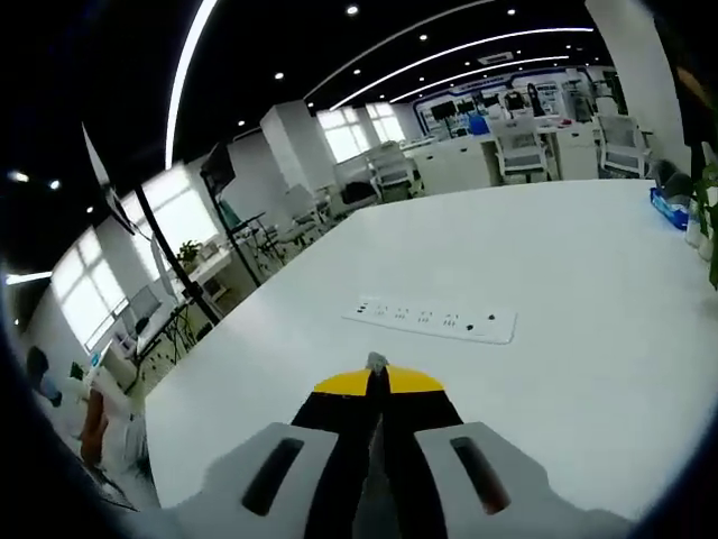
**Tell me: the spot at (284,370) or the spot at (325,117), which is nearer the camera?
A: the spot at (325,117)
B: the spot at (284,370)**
B

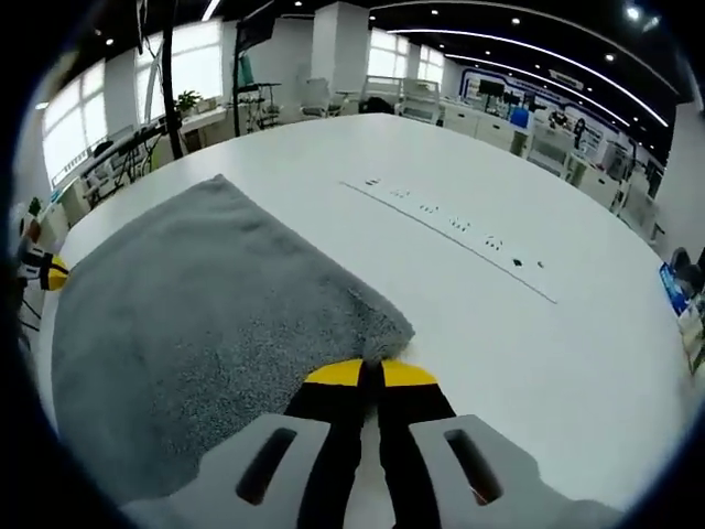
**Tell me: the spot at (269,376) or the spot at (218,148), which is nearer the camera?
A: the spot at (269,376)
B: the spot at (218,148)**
A

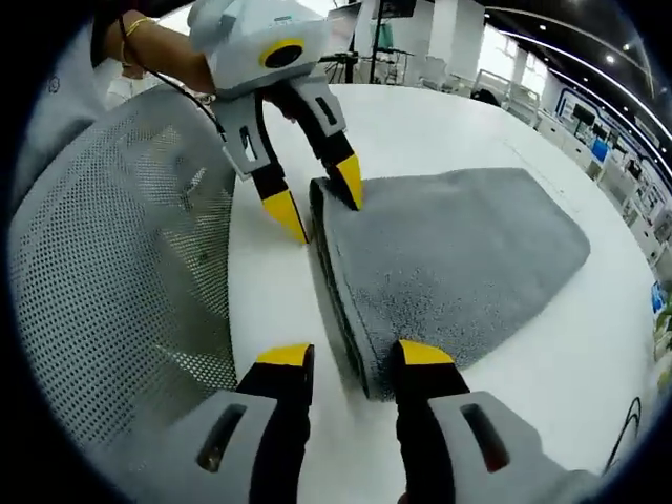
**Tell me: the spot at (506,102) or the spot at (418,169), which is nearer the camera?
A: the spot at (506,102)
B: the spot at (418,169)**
B

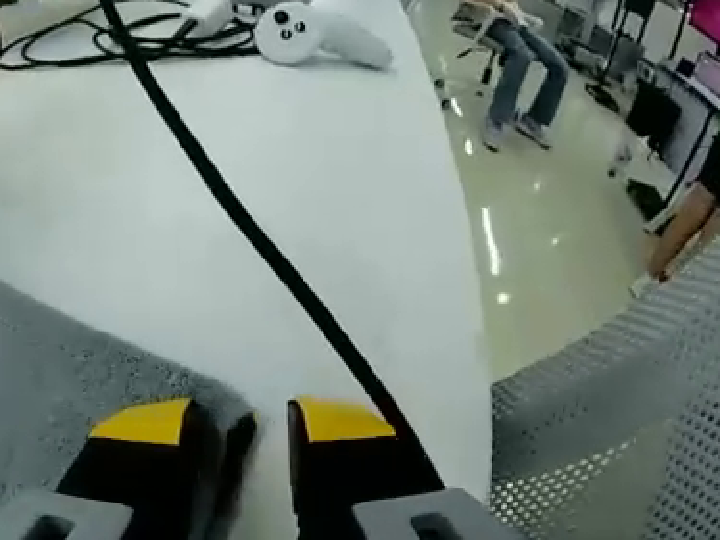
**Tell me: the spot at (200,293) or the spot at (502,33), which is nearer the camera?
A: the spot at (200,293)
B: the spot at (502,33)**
A

